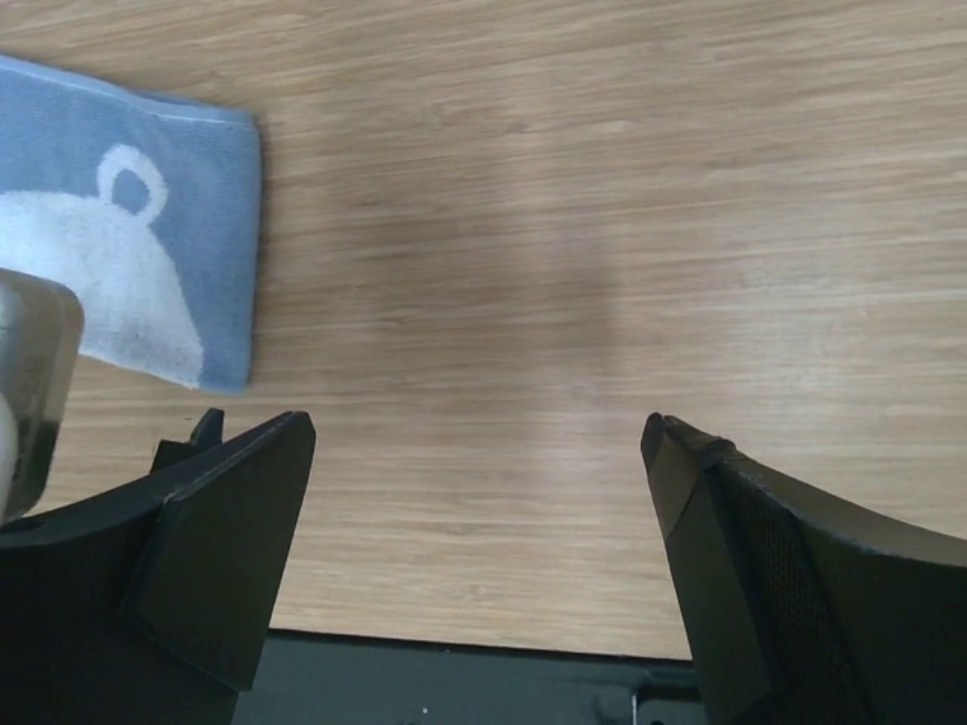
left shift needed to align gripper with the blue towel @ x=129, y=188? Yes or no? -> Yes
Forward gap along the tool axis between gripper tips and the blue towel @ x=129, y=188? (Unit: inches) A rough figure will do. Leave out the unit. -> 6
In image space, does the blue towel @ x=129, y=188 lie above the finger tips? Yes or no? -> Yes
